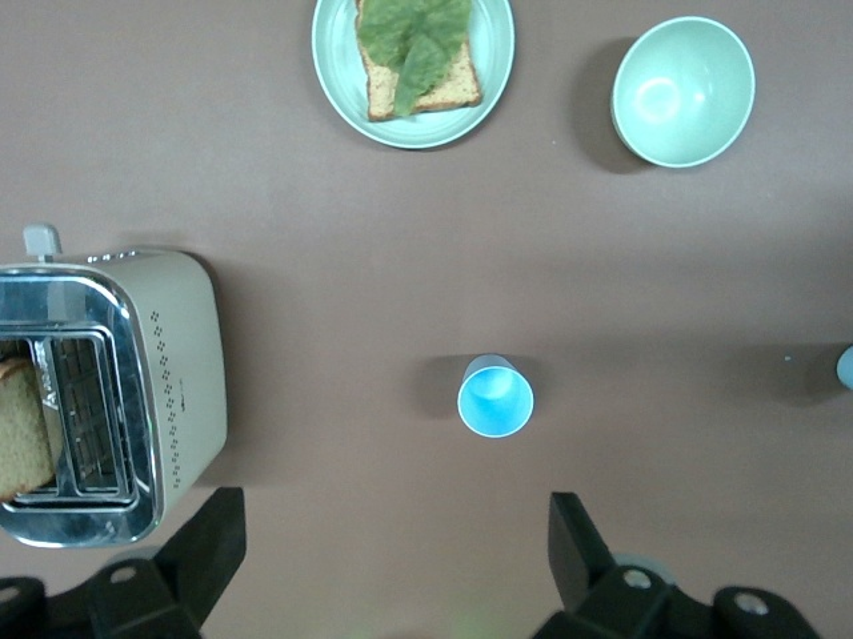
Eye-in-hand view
Assuming grippers parked at each side edge of the image and the closer one picks things up, will the right gripper pick up the toaster?
Answer: No
Viewed in portrait after a clockwise quarter-turn, does the toaster lie toward the top or bottom?
Answer: Top
